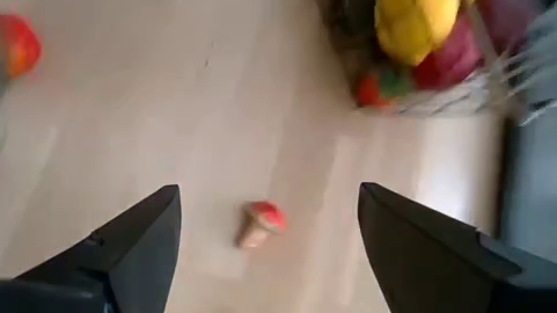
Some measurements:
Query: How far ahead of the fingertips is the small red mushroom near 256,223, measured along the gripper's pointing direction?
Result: About 12.1 cm, forward only.
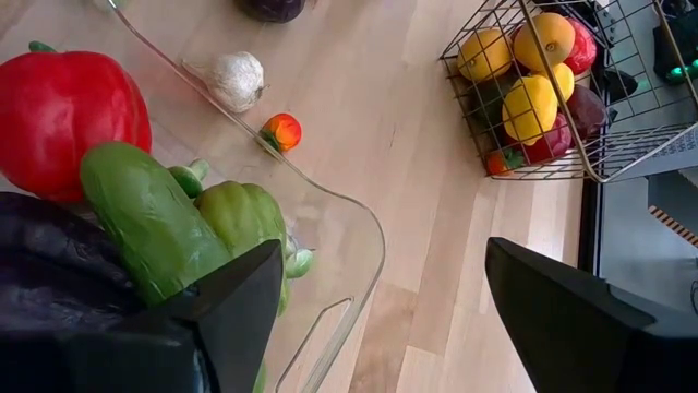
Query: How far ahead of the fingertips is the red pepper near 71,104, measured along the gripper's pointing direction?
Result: About 10.1 cm, forward only.
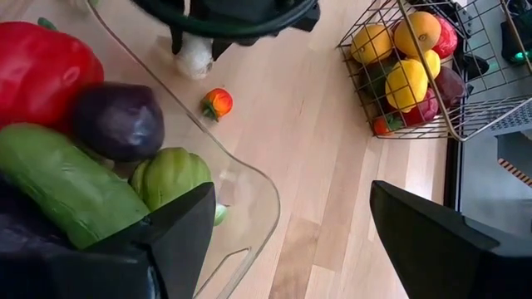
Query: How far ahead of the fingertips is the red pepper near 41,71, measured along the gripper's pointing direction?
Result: About 10.1 cm, forward only.
